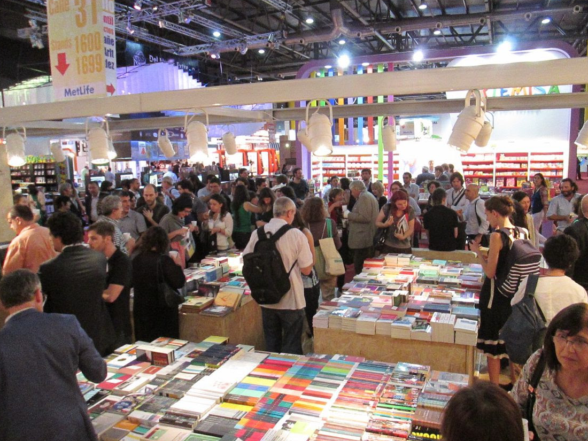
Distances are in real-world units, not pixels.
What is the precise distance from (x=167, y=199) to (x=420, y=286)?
196 inches

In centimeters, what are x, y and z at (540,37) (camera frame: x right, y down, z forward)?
(794, -588, 1529)

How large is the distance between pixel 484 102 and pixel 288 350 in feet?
7.80

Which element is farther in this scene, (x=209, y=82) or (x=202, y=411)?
(x=209, y=82)

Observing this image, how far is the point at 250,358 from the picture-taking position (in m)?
3.08

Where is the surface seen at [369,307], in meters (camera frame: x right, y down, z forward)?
(0.60, 0.69, 3.80)

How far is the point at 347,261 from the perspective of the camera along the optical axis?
671 cm

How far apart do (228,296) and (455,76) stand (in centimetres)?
260

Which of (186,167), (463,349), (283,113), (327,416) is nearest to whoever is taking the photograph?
(327,416)

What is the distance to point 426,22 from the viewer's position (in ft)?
37.9

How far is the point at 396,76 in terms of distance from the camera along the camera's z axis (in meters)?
2.77

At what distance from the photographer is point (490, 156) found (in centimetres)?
1507

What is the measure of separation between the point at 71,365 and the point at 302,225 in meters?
2.54

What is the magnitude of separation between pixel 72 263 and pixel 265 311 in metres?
1.50

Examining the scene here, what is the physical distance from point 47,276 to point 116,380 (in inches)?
35.4

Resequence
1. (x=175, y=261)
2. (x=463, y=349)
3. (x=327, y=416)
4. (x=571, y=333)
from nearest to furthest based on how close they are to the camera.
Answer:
1. (x=571, y=333)
2. (x=327, y=416)
3. (x=463, y=349)
4. (x=175, y=261)

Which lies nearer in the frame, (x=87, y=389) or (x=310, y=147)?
(x=87, y=389)

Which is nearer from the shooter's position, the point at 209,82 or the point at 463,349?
the point at 463,349

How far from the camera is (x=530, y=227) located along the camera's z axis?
495cm

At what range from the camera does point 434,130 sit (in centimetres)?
1637

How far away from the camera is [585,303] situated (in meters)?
1.99

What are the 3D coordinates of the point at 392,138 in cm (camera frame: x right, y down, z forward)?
(101, -85, 492)

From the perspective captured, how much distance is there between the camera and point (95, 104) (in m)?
3.65
